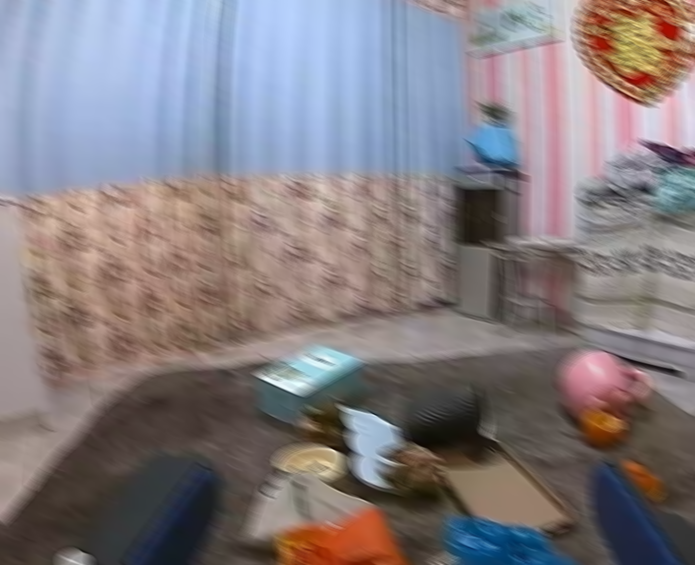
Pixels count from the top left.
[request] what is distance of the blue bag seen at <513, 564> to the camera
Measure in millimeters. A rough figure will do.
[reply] 209
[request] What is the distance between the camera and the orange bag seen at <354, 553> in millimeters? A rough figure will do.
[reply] 241
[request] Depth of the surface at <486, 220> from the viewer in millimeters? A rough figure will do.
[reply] 2954
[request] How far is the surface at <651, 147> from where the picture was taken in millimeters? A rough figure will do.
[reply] 1996
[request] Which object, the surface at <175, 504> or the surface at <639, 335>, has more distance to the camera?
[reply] surface at <639, 335>
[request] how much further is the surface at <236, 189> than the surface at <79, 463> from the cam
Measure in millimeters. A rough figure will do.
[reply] 2132
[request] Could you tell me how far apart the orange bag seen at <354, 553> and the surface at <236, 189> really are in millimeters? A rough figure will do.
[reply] 2469
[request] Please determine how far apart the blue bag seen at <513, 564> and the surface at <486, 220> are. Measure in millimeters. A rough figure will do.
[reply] 2925
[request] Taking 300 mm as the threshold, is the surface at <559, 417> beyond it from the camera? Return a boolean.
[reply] True
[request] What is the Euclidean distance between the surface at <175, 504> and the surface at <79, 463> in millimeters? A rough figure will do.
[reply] 419
